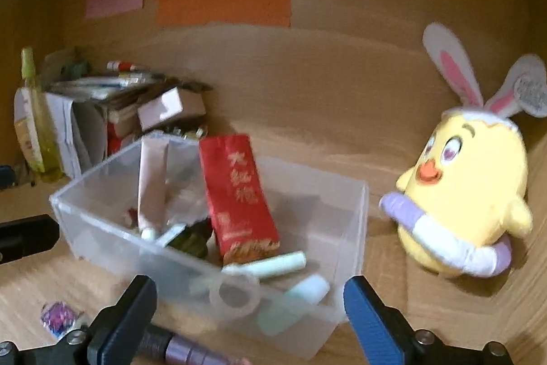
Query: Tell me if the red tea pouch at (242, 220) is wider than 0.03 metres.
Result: Yep.
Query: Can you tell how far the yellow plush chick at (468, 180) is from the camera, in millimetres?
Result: Around 189 millimetres.
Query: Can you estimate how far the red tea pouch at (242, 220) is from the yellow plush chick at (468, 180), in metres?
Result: Around 0.215 metres.
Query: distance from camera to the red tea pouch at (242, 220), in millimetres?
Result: Around 259 millimetres.
